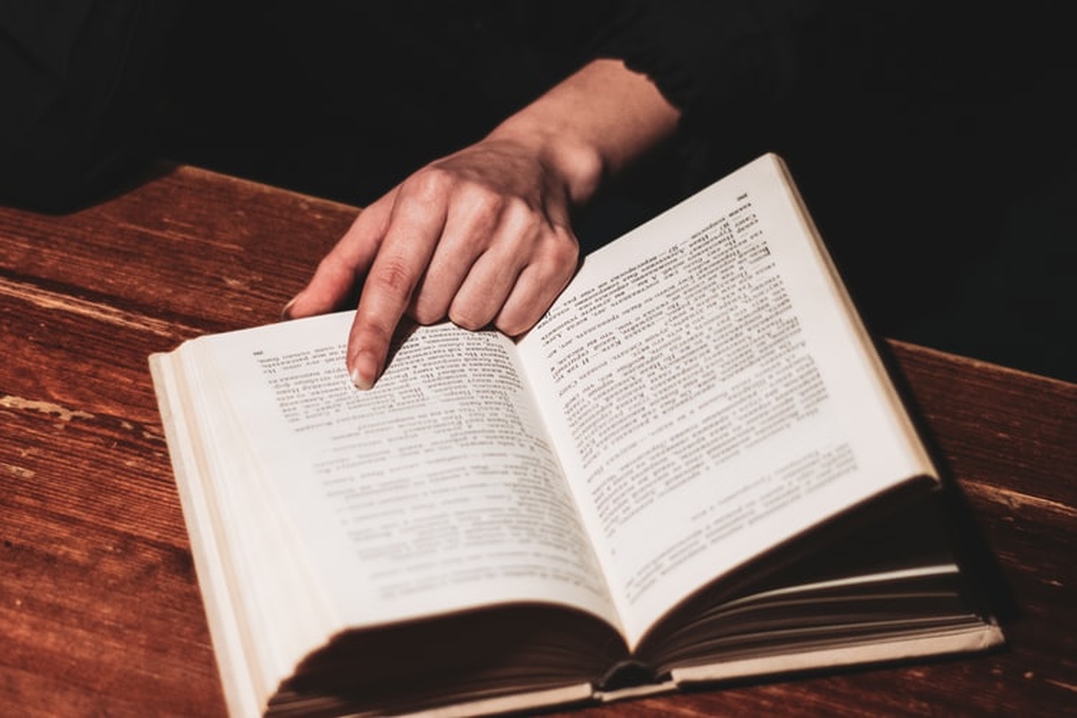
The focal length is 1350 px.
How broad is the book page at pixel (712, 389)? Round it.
roughly 6 in
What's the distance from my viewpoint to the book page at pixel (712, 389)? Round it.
roughly 21 in
